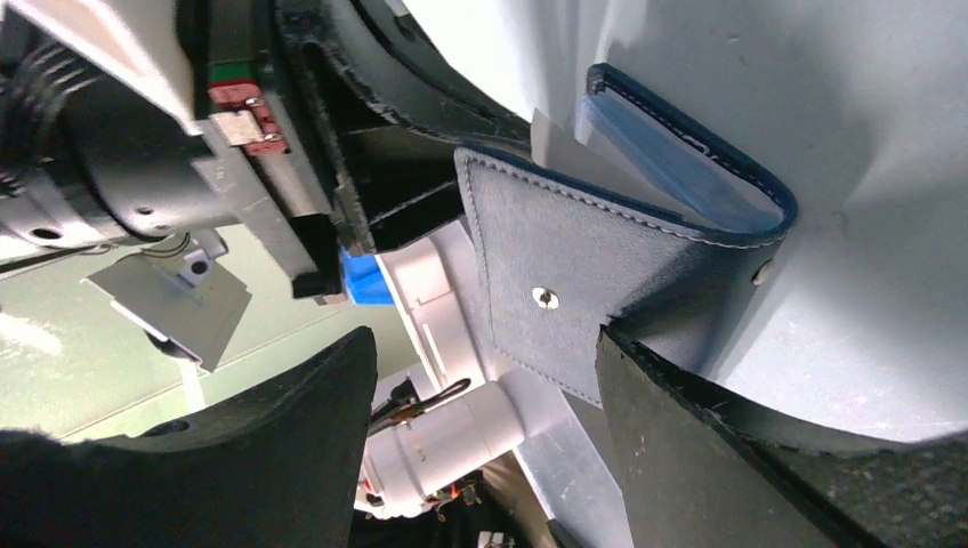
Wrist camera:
sideways offset the wallet vs gripper
Reply in plain English.
3.3 centimeters right, roughly.
